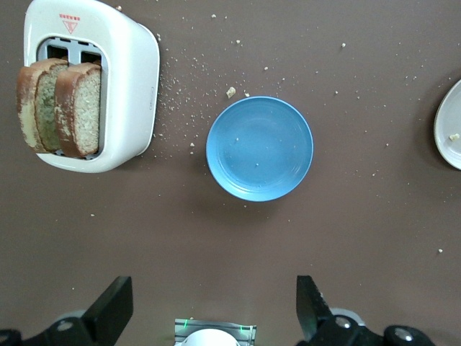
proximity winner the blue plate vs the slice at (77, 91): the slice
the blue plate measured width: 195 millimeters
